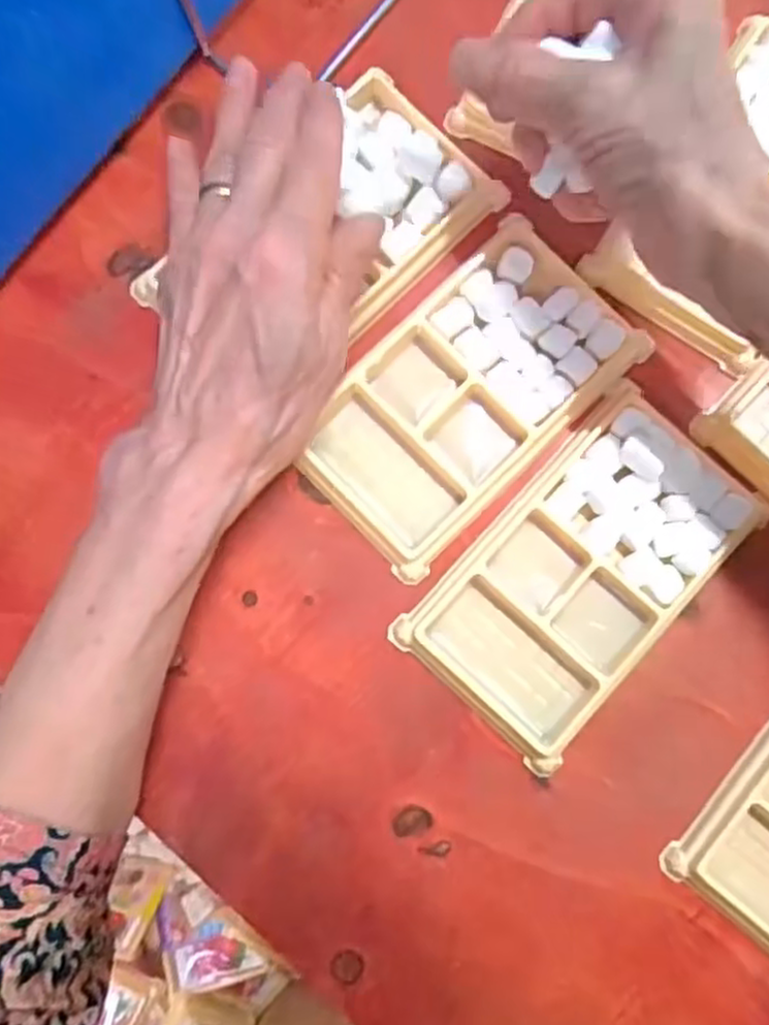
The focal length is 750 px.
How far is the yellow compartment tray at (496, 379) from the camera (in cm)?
29.4
